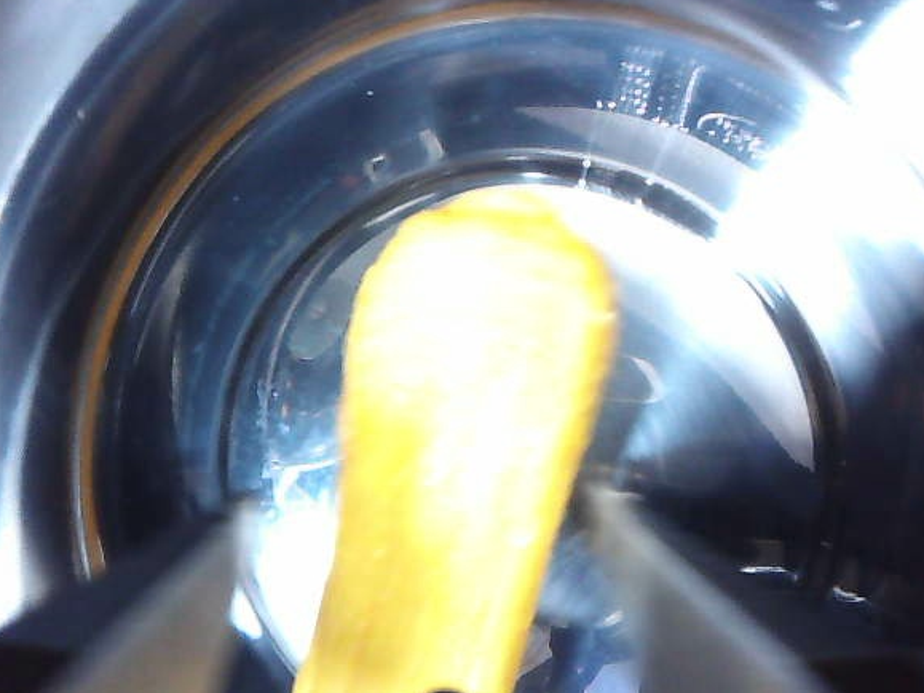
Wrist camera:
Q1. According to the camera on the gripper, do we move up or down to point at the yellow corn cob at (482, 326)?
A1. To face the yellow corn cob at (482, 326) head-on, the arm should shift in its camera frame up.

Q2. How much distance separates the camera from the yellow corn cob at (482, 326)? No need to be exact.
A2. In camera coordinates, the yellow corn cob at (482, 326) has a depth of 103 mm.

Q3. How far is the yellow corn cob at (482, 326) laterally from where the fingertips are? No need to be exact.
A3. The lateral shift required before the jaws line up with the yellow corn cob at (482, 326) is 7 mm right.

